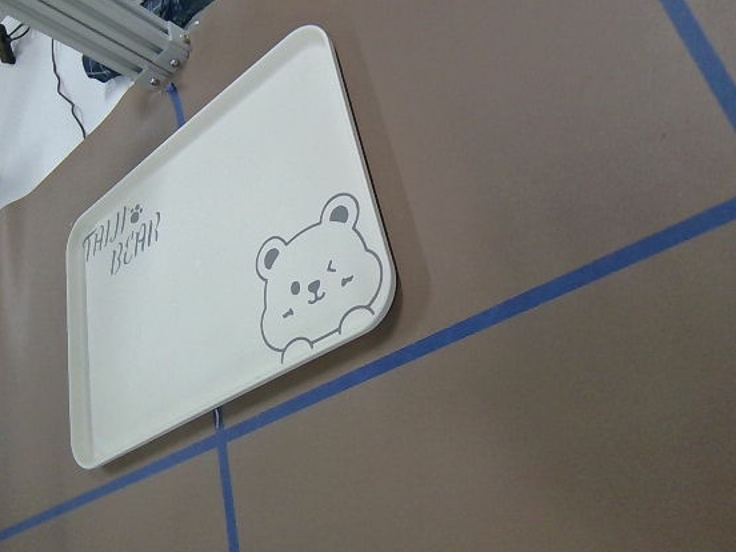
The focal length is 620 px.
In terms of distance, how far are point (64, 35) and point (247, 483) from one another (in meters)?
0.425

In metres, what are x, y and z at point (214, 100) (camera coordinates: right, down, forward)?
(-0.136, -0.155, 0.548)

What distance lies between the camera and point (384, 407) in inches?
15.07

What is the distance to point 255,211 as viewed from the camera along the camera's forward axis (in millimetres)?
498

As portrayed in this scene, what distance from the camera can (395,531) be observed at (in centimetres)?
35.9

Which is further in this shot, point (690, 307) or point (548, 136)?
point (548, 136)

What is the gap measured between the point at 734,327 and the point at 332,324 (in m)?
0.238

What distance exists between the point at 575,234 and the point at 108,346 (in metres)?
0.447

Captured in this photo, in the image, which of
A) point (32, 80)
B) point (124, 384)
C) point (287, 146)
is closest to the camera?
point (287, 146)

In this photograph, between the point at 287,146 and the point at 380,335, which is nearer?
the point at 380,335

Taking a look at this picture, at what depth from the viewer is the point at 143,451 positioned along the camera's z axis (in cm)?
52.2

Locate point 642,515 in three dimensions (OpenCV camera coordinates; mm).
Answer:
(127, 111, 283)

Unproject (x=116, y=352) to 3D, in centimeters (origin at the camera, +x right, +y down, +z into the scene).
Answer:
(-23.4, 7.1, 57.5)

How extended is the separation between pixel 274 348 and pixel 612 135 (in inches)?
10.48

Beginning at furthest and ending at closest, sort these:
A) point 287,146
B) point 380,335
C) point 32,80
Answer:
point 32,80 > point 287,146 > point 380,335

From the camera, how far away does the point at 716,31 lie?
1.015 ft

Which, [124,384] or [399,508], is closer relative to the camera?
[399,508]

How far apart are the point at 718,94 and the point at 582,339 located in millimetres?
138

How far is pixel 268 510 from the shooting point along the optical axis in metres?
0.423

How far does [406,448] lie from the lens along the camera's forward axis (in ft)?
1.204

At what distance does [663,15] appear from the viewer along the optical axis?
0.328 metres

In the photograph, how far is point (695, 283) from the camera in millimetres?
291

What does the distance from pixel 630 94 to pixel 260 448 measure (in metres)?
0.328
